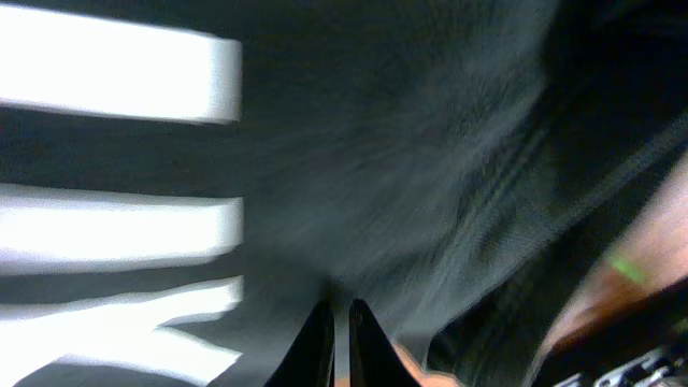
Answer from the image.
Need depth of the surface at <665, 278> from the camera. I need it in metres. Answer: 0.274 metres
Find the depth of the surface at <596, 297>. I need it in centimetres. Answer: 25.7 centimetres
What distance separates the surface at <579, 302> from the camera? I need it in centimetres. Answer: 25.3 centimetres
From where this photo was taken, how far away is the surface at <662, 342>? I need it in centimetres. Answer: 27.7 centimetres
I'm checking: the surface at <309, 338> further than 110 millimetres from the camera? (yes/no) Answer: no
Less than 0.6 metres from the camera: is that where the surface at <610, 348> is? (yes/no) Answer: yes
